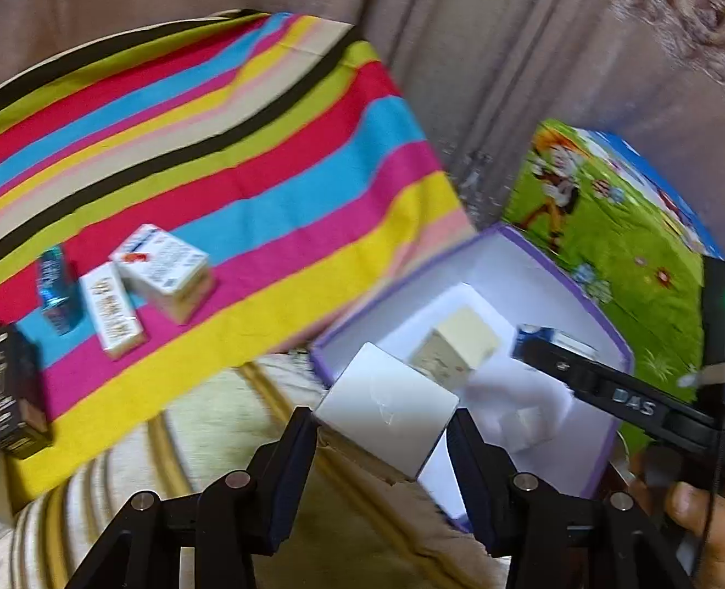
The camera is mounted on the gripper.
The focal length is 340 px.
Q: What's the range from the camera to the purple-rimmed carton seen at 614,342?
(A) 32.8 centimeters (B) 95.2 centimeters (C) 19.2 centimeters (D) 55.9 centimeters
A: (A) 32.8 centimeters
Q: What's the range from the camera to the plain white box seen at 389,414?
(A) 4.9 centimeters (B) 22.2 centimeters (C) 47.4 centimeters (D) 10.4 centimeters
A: (D) 10.4 centimeters
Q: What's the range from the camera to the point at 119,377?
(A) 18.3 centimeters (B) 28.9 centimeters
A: (A) 18.3 centimeters
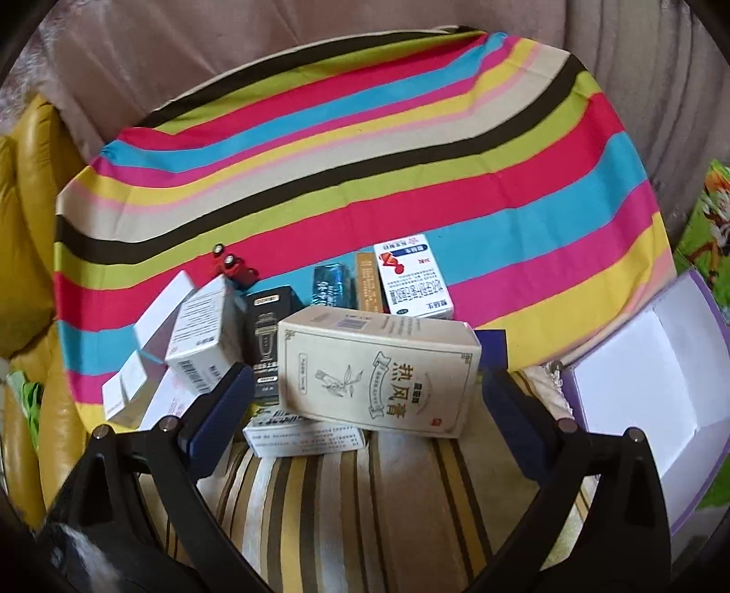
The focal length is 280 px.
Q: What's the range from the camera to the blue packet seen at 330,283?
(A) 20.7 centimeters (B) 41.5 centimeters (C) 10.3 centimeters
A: (A) 20.7 centimeters
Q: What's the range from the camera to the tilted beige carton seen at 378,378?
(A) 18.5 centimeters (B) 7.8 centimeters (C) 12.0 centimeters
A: (C) 12.0 centimeters
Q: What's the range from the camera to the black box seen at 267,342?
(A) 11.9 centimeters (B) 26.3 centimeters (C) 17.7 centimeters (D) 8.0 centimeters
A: (C) 17.7 centimeters
